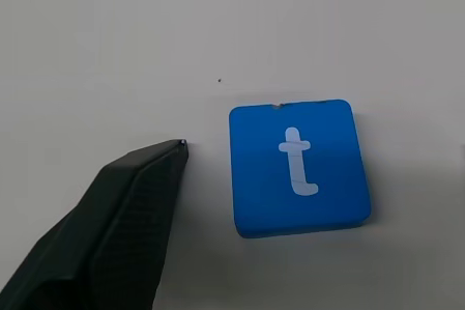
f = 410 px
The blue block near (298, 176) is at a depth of 9.6 cm.
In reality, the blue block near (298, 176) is 3.1 cm wide.
